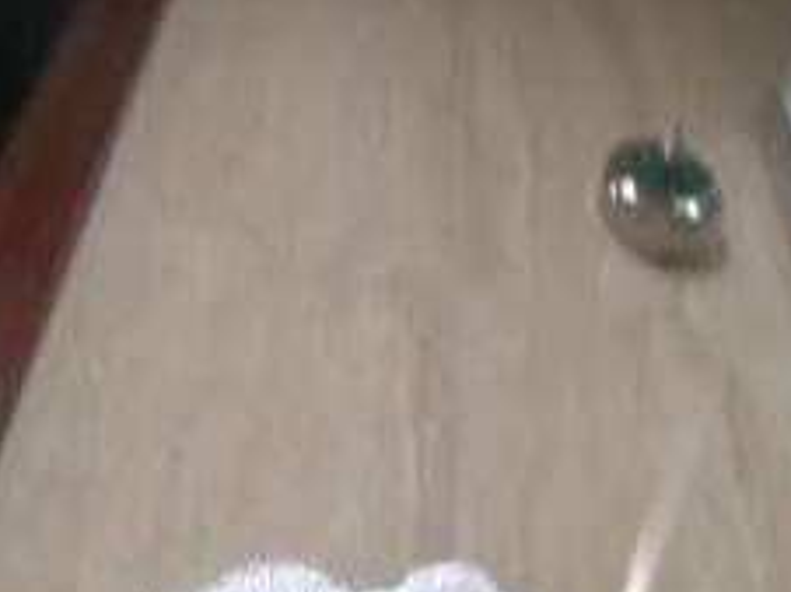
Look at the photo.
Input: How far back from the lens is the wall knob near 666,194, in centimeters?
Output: 76.9
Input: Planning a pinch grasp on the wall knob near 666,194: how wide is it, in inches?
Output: 3.2
